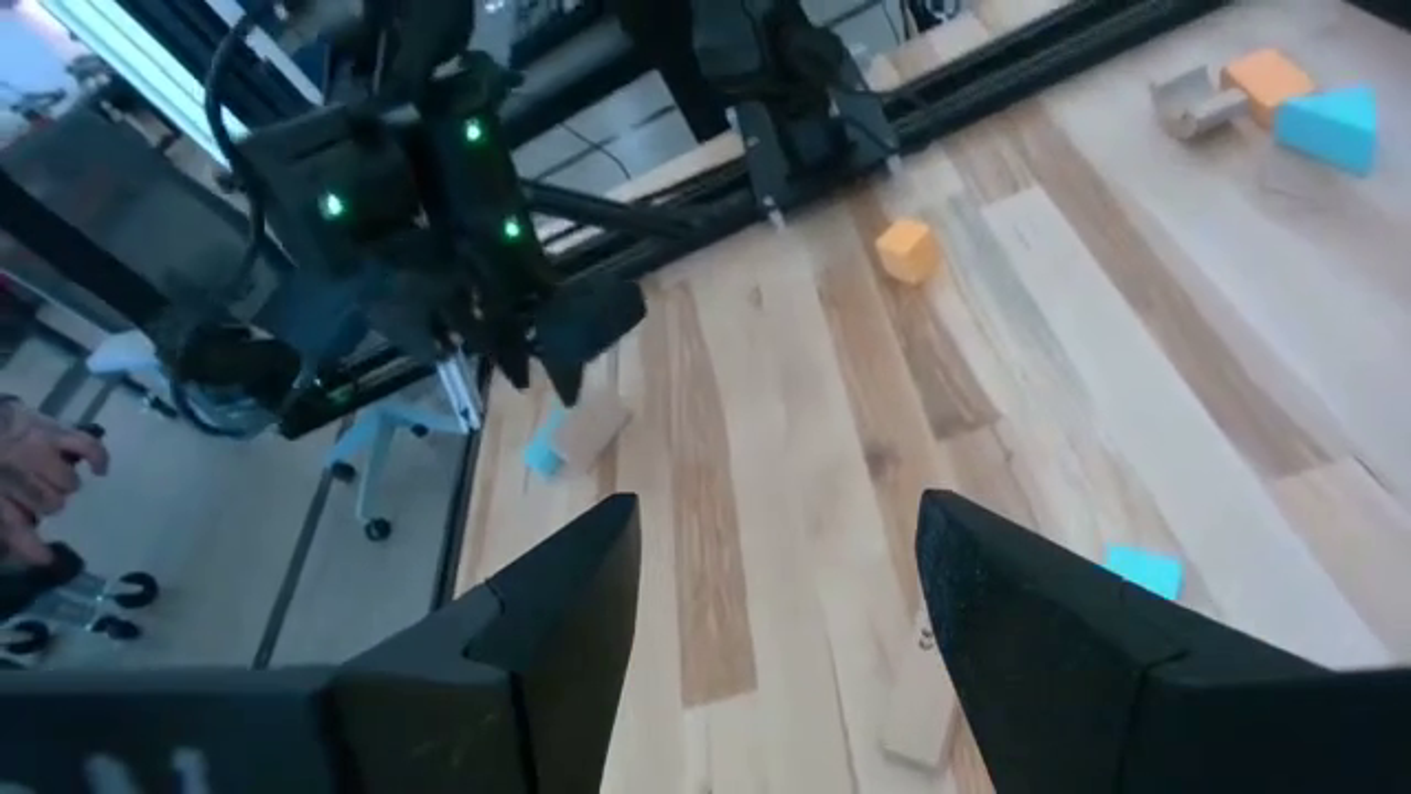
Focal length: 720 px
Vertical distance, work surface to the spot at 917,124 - 1.6 cm.
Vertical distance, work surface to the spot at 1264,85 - 1.9 cm.
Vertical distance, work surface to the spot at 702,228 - 1.9 cm.
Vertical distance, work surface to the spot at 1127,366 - 0.0 cm.
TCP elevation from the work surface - 27.3 cm.
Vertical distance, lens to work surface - 36.3 cm.
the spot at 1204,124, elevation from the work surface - 1.6 cm.
